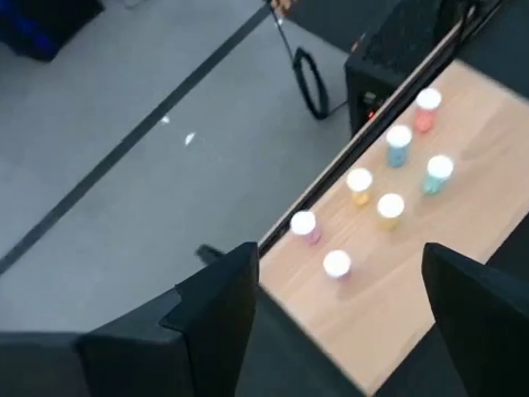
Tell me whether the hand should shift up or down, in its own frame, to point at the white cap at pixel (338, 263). Down.
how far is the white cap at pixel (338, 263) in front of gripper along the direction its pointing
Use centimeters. 22.9 centimeters forward.
